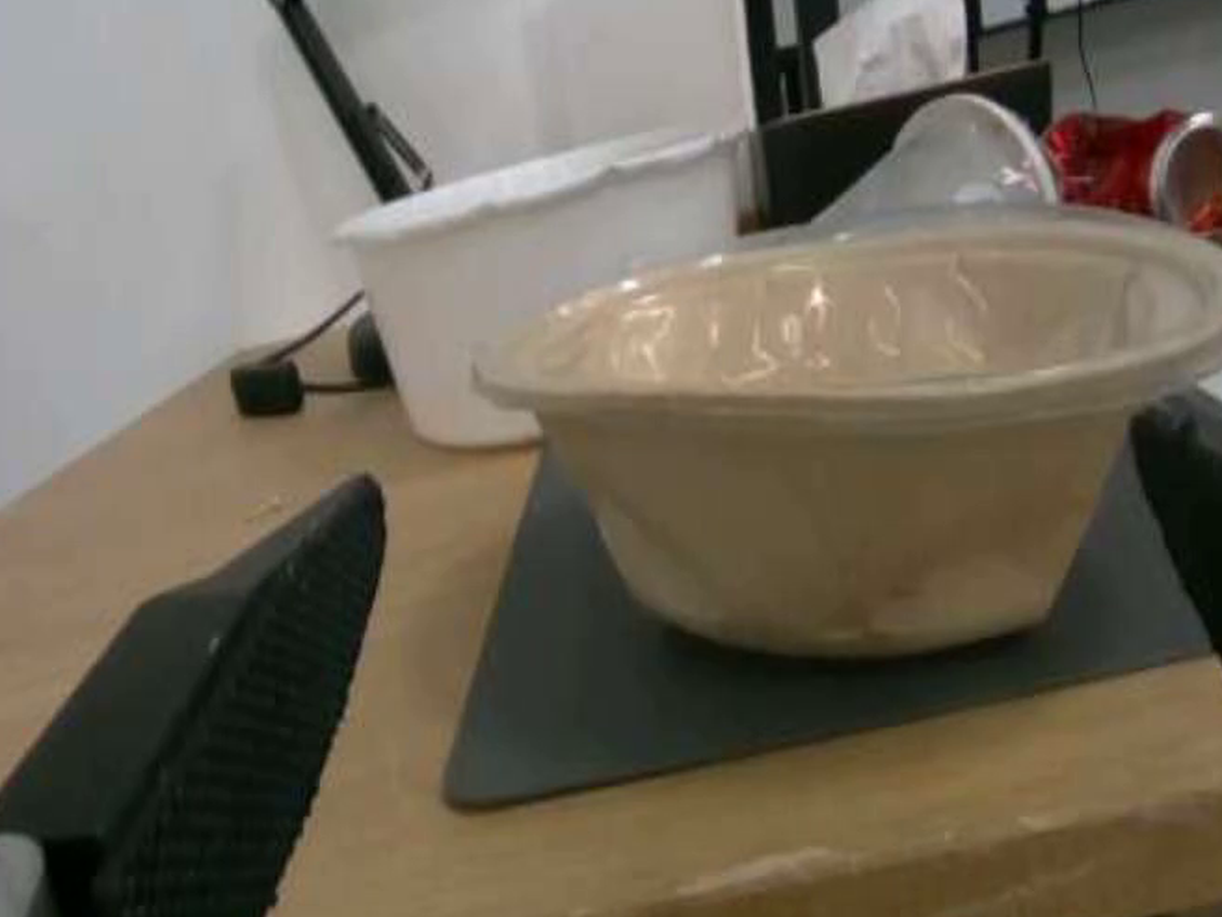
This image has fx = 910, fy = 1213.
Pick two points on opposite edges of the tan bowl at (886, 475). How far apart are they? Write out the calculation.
Physical span ≈ 12.6 cm
Edge pixels: (848, 232), (915, 652)
Span in pixels = √((915 − 848)² + (652 − 232)²) = 425 px
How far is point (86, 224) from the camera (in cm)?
79.6
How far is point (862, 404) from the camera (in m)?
0.18
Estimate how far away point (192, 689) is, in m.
0.08
